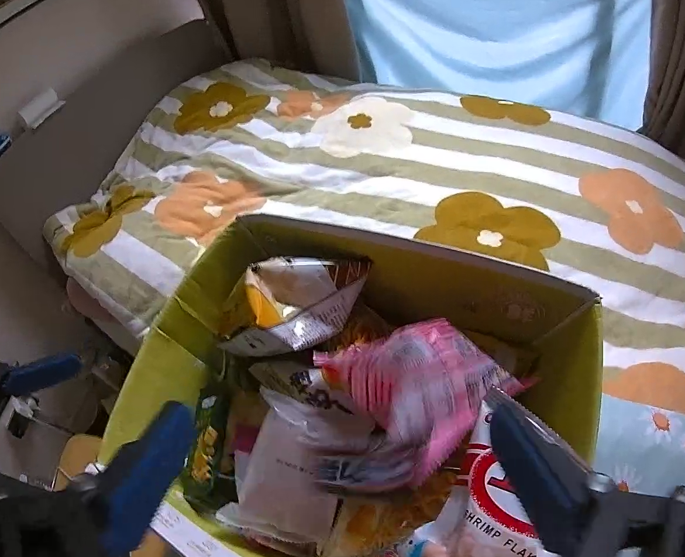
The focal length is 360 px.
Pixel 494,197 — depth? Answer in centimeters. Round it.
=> Close to 61 cm.
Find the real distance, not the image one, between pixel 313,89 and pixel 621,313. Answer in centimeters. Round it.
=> About 98 cm.
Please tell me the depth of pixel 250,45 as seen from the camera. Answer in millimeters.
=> Depth: 1052 mm.
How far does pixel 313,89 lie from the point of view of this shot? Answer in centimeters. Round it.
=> Its depth is about 98 cm.
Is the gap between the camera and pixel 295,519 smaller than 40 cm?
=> Yes.
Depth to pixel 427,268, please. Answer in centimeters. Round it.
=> It's 22 cm away.
